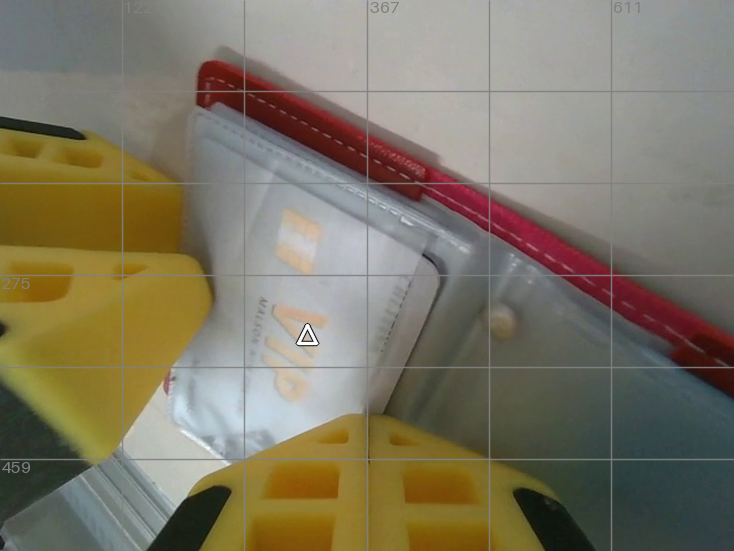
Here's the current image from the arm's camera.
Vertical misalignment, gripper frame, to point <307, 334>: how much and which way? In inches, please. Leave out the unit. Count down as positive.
-0.8

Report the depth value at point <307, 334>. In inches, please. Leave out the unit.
3.7

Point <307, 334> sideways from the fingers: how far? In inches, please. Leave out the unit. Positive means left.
0.5

